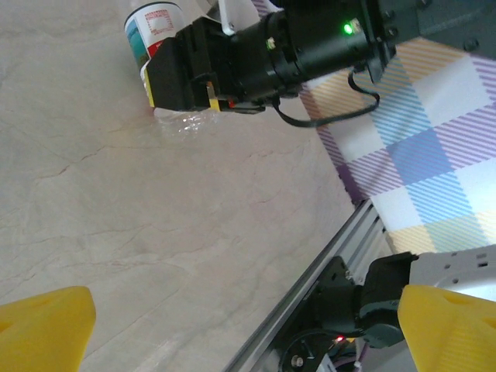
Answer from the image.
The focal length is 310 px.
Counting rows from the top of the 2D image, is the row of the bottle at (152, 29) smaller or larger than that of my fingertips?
smaller

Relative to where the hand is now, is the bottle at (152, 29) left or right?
left

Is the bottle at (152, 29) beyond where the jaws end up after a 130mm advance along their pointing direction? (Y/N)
Y

